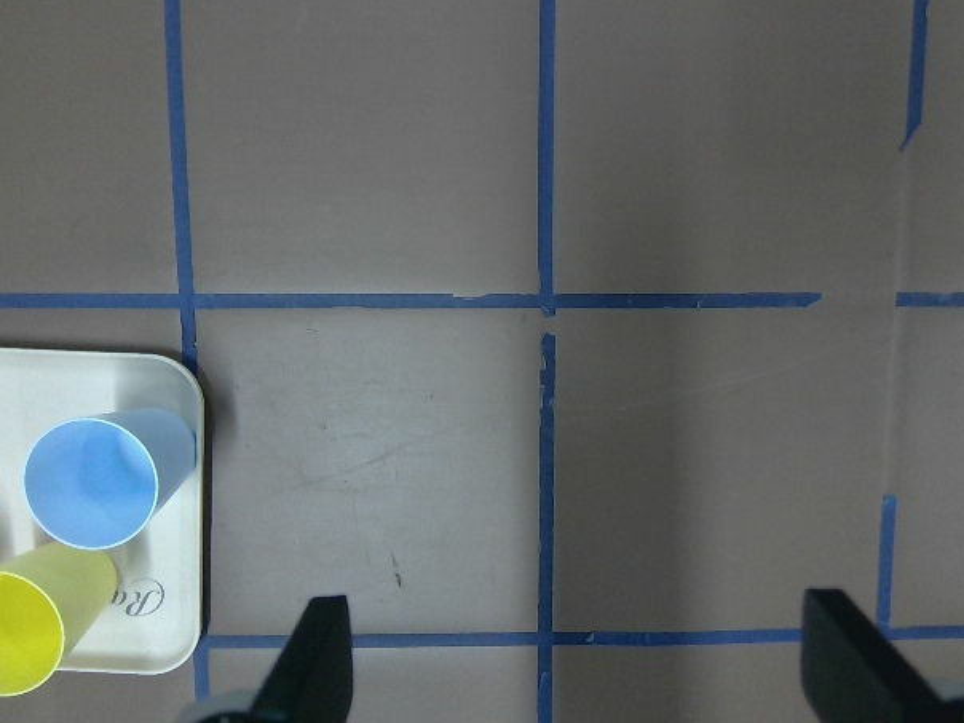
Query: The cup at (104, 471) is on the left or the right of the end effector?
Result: left
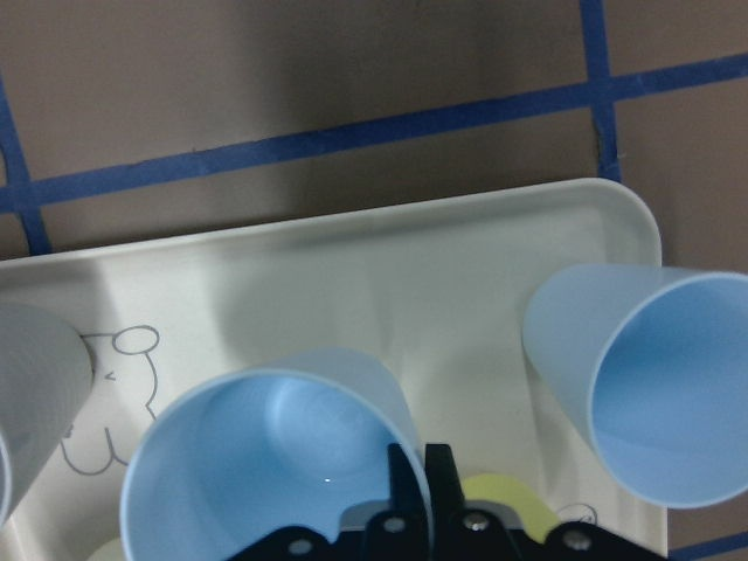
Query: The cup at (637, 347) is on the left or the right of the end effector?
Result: right
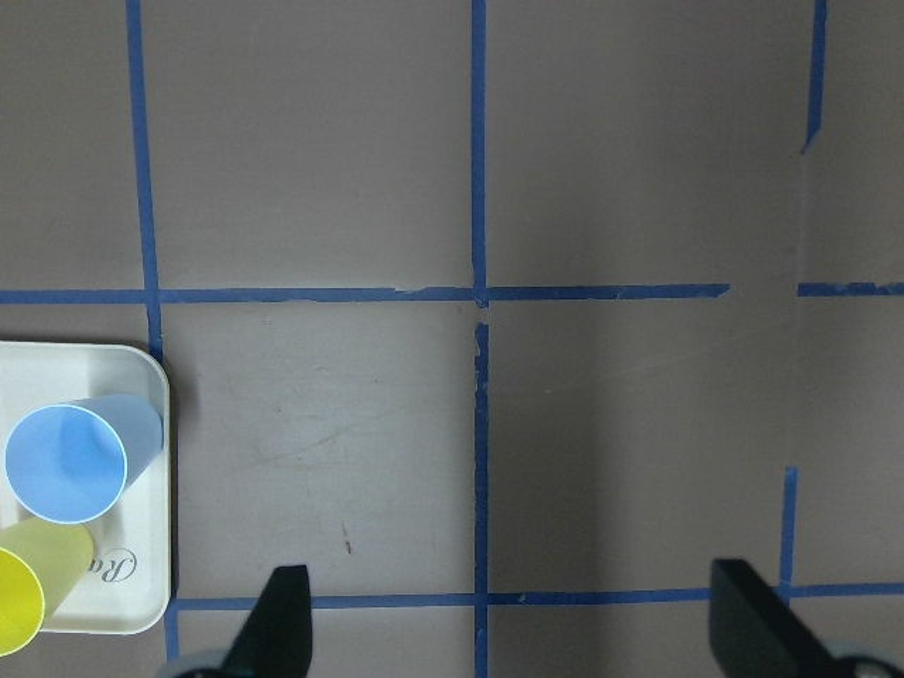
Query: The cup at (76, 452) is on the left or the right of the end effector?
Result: left
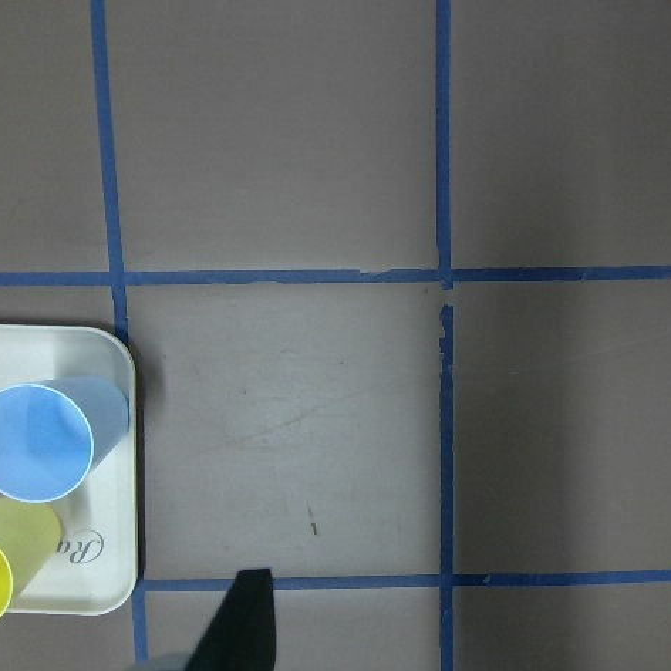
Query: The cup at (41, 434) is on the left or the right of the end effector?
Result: left
